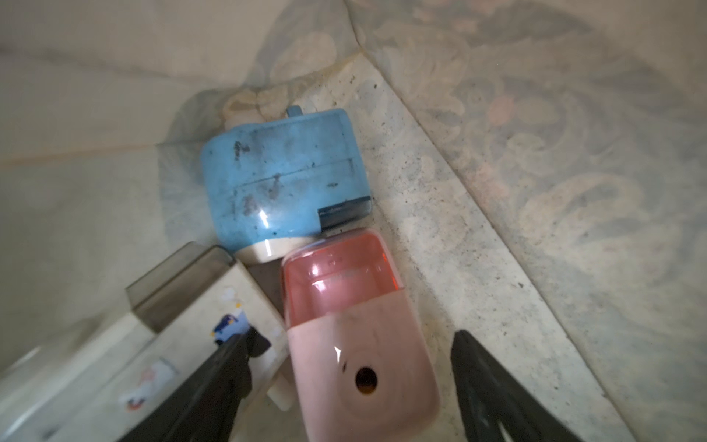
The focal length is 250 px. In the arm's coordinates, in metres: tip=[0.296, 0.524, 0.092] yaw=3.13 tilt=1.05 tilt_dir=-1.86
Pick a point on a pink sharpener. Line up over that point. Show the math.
Pink sharpener: pixel (364, 373)
Going straight down, the gripper lands at: (346, 352)
Error right in the image ≈ 0.007 m
Error up in the image ≈ -0.006 m
Image right, in the arm's axes = (cos(yaw), sin(yaw)) = (cos(3.13), sin(3.13)) = (-1.000, 0.012)
Image up, in the arm's axes = (-sin(yaw), cos(yaw)) = (-0.012, -1.000)
Move = error right × image right + error up × image up = 0.007 × (-1.000, 0.012) + (-0.006) × (-0.012, -1.000) = (-0.007, 0.006) m
Goal = tip + move = (0.296, 0.524) + (-0.007, 0.006) = (0.289, 0.530) m
Distance to move = √((-0.007)² + 0.006²) = 0.009 m
Already lined up (within 0.02 m)? 0.009 < 0.02, so yes
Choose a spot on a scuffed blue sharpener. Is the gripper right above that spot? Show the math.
Scuffed blue sharpener: pixel (285, 181)
Going straight down, the gripper lands at: (346, 352)
Error right in the image ≈ -0.032 m
Error up in the image ≈ 0.069 m
Image right, in the arm's axes = (cos(yaw), sin(yaw)) = (cos(3.13), sin(3.13)) = (-1.000, 0.012)
Image up, in the arm's axes = (-sin(yaw), cos(yaw)) = (-0.012, -1.000)
Move = error right × image right + error up × image up = -0.032 × (-1.000, 0.012) + 0.069 × (-0.012, -1.000) = (0.031, -0.069) m
Goal = tip + move = (0.296, 0.524) + (0.031, -0.069) = (0.327, 0.455) m
Distance to move = √(0.031² + (-0.069)²) = 0.076 m
Lined up (within 0.02 m)? 0.076 ≥ 0.02, so no
